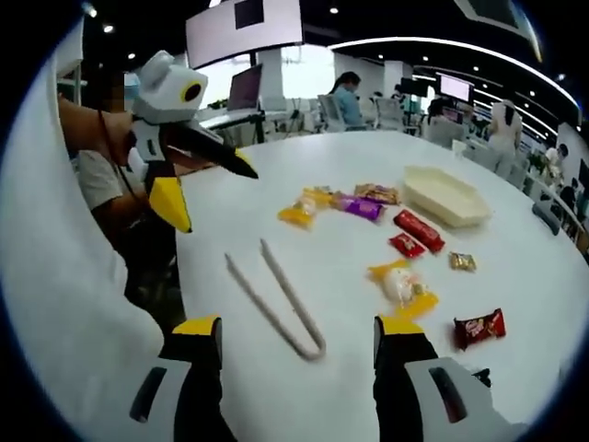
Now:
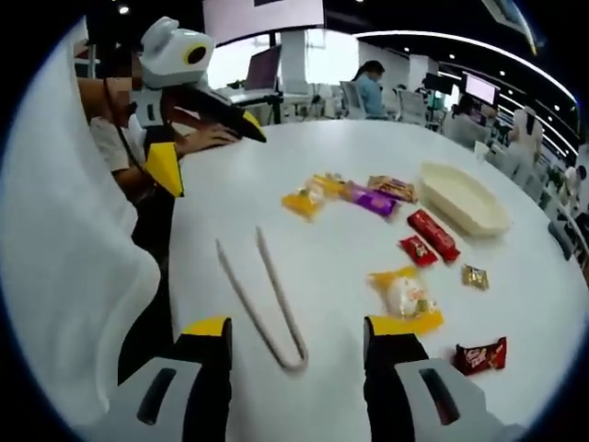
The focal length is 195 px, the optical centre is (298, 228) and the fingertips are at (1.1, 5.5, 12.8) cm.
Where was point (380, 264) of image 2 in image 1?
[374, 259]
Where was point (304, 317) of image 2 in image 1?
[315, 310]
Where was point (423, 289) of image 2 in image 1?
[415, 276]
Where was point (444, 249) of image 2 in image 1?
[430, 241]
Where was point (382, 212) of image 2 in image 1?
[370, 216]
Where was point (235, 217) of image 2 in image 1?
[237, 233]
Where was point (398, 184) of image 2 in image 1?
[382, 190]
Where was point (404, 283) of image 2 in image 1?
[397, 272]
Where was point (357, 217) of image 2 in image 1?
[348, 223]
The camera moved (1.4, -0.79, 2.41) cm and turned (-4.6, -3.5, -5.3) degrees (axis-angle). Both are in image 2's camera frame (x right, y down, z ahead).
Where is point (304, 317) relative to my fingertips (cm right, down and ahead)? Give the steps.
Same point in image 1: (315, 310)
Lens distortion: small
Without the rotation = (315, 310) rotated by (4.6, 3.5, 5.3) degrees = (320, 294)
Shift in y = 294 − 317 = -23 px
Pixels from centre = 294 − 228 = 66 px
Depth = (focal length × move down − pixels from centre × move ahead) ÷ shift = (195 × (-0.79) − 66 × 2.41) ÷ (-23) = (-154.05 − 159.06) ÷ (-23) = -313.11 ÷ (-23) = 13.6 cm
Right of the camera ≈ 0.5 cm
Down from the camera ≈ 6.7 cm
From the fingertips = (right, down, depth) − fingertips = (0.5, 6.7, 13.6) − (1.1, 5.5, 12.8) = (-0.6, 1.2, 0.8) cm
Between the fingers? maybe
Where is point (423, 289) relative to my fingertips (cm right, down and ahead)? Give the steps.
Same point in image 1: (415, 276)
Lens distortion: too large to triangulate
Depth ≈ 13.8 cm
Right of the camera ≈ 10.9 cm
Down from the camera ≈ 5.3 cm
From the fingertips = (right, down, depth) − fingertips = (10.9, 5.3, 13.8) − (1.1, 5.5, 12.8) = (9.8, -0.2, 1.0) cm
Between the fingers? no
